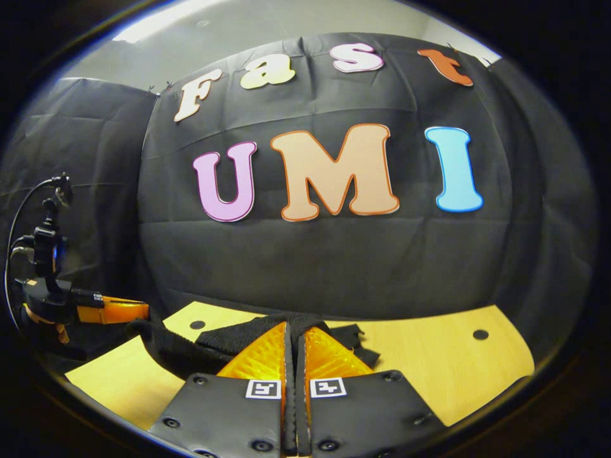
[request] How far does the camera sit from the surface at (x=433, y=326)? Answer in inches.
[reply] The camera is 18.3 in from the surface at (x=433, y=326).
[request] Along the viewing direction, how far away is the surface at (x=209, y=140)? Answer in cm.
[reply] The depth is 64.4 cm.
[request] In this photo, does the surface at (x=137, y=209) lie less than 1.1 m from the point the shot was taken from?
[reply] Yes
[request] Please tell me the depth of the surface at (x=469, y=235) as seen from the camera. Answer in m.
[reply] It's 0.536 m away.
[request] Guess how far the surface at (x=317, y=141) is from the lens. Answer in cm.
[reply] Maybe 61.3 cm.
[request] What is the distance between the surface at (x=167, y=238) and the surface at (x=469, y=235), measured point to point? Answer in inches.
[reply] I'd say 44.4 in.
